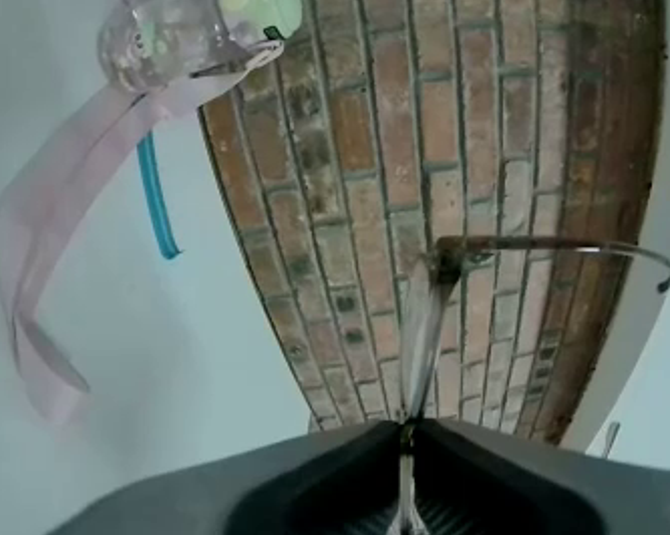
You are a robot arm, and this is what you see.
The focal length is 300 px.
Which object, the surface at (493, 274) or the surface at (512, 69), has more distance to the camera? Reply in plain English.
Of the surface at (493, 274) and the surface at (512, 69), the more distant from the viewpoint is the surface at (493, 274).
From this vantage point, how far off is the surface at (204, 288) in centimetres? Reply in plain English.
The distance between the lens and the surface at (204, 288) is 40.0 cm.
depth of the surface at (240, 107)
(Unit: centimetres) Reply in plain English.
The surface at (240, 107) is at a depth of 39.8 cm.
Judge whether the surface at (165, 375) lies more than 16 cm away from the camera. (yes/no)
Yes
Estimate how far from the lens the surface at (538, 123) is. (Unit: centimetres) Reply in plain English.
The distance between the lens and the surface at (538, 123) is 35.3 cm.
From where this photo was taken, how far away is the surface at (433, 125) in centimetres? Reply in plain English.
The image puts the surface at (433, 125) at a depth of 38.0 cm.
